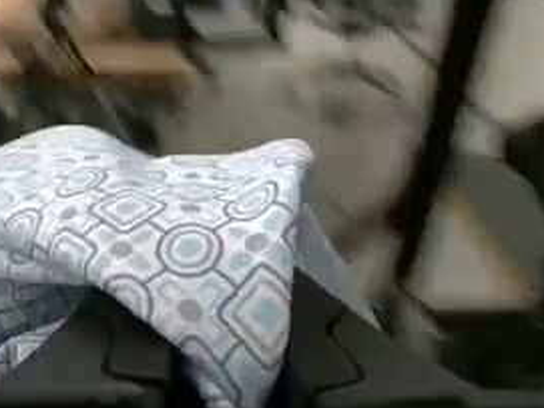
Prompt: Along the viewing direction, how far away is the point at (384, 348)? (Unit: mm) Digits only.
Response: 71

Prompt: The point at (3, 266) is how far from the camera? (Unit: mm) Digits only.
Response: 85

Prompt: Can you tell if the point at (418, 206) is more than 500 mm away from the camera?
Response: Yep.

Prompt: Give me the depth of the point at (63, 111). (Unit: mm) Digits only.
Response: 1656

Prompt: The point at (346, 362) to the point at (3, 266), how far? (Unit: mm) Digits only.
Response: 48

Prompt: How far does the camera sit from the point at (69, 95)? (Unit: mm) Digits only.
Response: 1628

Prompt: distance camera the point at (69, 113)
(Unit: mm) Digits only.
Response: 1663

